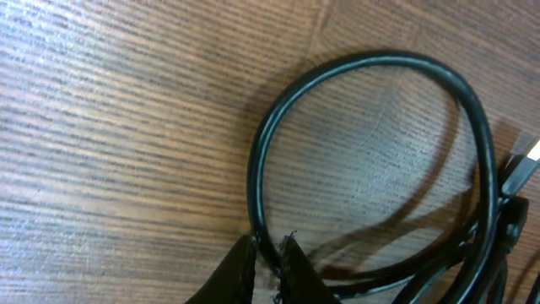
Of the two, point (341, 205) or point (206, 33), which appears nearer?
point (206, 33)

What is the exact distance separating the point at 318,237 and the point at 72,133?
0.307 feet

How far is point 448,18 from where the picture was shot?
0.101m

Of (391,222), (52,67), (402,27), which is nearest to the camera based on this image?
(52,67)

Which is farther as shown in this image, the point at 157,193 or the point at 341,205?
the point at 341,205

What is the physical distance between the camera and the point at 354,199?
112 millimetres

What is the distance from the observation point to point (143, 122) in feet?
0.274

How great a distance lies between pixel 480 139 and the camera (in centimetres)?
11.4

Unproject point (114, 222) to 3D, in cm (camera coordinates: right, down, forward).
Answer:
(-5.1, 2.3, 8.9)

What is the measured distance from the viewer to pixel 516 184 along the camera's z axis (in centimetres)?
12.2

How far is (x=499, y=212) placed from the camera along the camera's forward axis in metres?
0.123

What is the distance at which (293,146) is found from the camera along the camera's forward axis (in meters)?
0.099

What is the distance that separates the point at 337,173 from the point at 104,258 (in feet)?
0.288

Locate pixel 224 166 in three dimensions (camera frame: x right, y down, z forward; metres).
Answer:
(-0.016, 0.005, 0.094)

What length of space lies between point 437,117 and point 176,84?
0.101m

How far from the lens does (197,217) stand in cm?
9.6

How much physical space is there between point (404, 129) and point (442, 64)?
2.7cm

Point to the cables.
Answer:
[371, 62]

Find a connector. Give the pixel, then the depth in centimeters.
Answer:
[524,161], 12.1 centimeters
